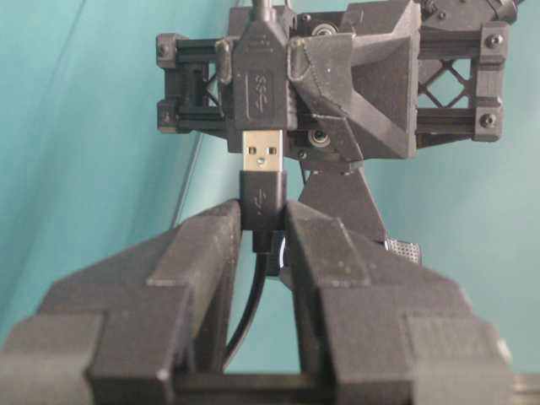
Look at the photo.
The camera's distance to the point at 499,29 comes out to 12.1 cm.
